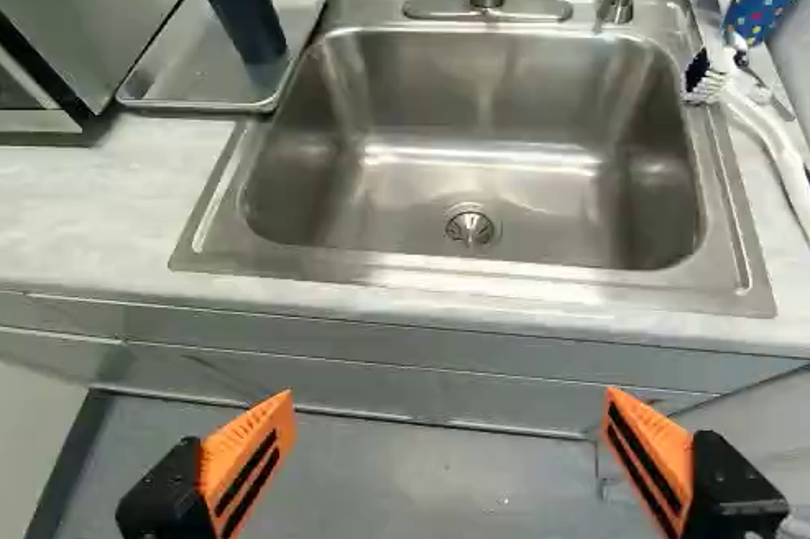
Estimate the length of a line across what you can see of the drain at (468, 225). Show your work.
Physical span ≈ 8.7 cm
Opposite edges: (451, 217), (494, 238)
Span in pixels = sqrt((494 - 451)^2 + (238 - 217)^2) = 48 px
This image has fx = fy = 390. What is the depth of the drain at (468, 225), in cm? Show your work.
Depth = focal length * physical span / span in pixels = 390 * 8.7 / 48 = 70.7 cm
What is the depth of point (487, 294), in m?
0.399
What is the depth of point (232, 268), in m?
0.427
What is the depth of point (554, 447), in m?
1.146
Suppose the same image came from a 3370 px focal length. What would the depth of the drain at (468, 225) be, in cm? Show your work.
Depth = focal length * physical span / span in pixels = 3370 * 8.7 / 48 = 610.8 cm
